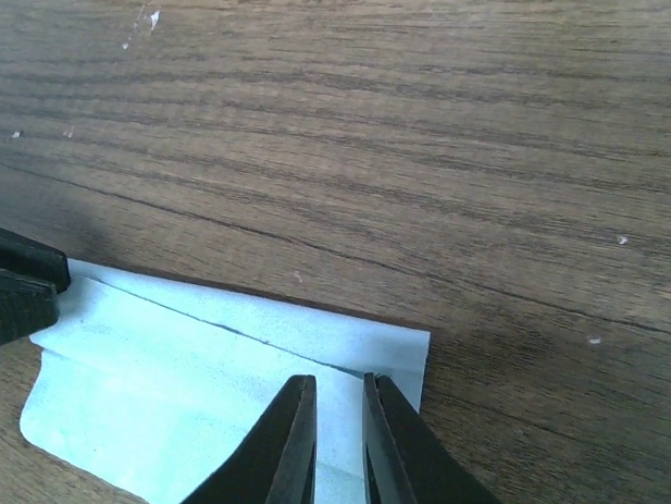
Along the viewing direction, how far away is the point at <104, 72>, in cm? ~19.1 cm
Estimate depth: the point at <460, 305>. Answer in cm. ~11.9 cm
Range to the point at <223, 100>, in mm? ~165 mm
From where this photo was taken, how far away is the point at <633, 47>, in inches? ~4.9 in
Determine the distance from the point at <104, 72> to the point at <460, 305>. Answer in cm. ~18.5 cm
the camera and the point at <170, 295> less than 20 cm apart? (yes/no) Yes
